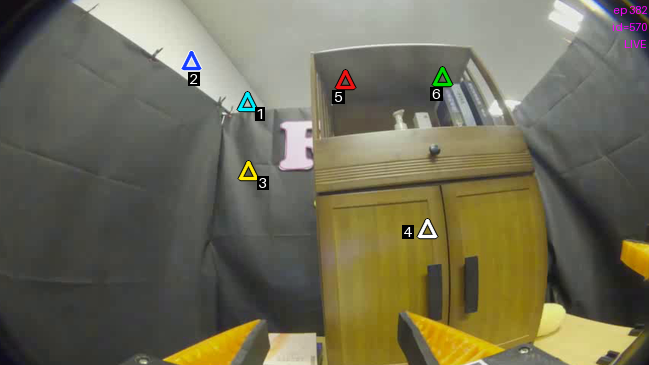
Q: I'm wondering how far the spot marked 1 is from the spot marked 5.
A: 2.230 m
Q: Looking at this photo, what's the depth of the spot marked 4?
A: 0.525 m
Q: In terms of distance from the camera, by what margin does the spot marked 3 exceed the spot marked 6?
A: 0.459 m
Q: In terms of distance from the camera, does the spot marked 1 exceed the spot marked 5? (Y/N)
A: Y
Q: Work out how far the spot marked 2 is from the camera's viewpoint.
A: 1.654 m
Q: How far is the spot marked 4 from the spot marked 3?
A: 1.064 m
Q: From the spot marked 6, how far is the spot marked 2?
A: 1.977 m
